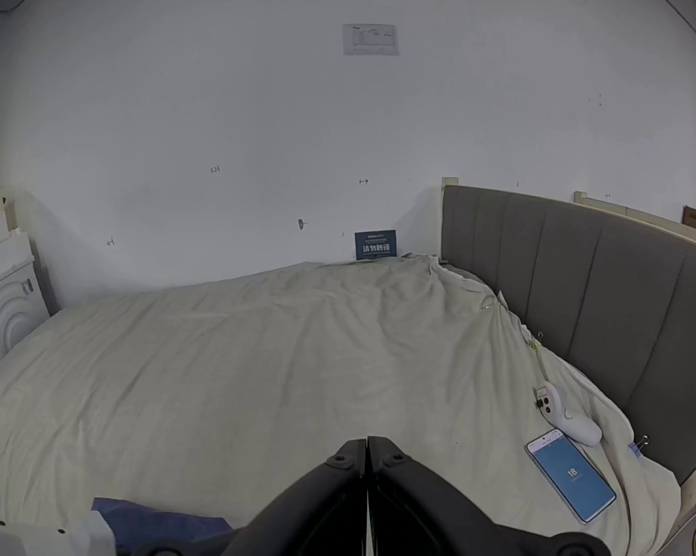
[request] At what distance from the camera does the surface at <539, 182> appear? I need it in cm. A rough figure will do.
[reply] about 119 centimeters
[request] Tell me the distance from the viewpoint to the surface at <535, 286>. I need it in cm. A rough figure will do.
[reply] about 54 centimeters
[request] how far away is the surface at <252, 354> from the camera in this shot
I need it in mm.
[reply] about 602 millimeters
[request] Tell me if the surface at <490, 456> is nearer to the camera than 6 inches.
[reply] no
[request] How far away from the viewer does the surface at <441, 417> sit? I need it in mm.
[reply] about 389 millimeters
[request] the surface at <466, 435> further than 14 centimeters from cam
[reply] yes
